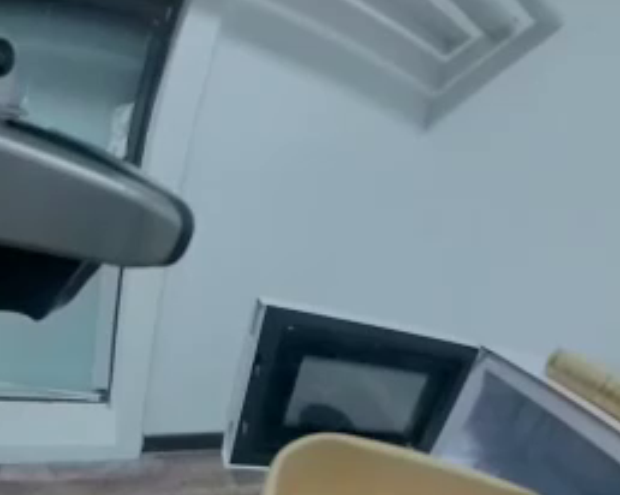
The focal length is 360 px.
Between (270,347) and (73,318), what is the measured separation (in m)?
1.222

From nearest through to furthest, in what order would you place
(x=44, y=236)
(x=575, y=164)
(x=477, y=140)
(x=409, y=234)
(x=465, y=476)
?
(x=44, y=236) → (x=465, y=476) → (x=575, y=164) → (x=477, y=140) → (x=409, y=234)

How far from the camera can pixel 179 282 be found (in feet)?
3.881

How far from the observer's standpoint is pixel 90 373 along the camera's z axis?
1.306m

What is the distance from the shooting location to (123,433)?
1127mm

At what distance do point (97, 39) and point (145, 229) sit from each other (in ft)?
4.857

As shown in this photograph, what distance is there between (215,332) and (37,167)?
1.261 meters

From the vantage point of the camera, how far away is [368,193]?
4.904ft

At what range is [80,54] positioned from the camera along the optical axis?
1148 mm

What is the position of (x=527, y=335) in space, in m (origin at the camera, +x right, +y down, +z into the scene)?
(0.665, 0.229, 1.016)

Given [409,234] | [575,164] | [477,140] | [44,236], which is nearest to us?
[44,236]

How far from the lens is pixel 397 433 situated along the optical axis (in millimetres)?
520

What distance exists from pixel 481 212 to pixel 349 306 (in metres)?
0.638

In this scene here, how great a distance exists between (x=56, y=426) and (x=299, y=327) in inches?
50.53

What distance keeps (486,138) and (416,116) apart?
33.2 centimetres

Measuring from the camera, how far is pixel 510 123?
1255mm

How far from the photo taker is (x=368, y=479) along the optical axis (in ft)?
0.439

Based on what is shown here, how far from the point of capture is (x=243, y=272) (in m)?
1.294

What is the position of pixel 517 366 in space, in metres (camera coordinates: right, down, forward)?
(0.296, 0.149, 0.462)

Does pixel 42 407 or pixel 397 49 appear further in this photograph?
pixel 397 49

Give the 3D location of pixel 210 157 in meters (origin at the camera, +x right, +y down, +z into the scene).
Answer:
(-0.313, -0.300, 1.180)

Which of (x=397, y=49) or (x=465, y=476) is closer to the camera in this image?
(x=465, y=476)

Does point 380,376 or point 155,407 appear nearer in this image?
point 380,376
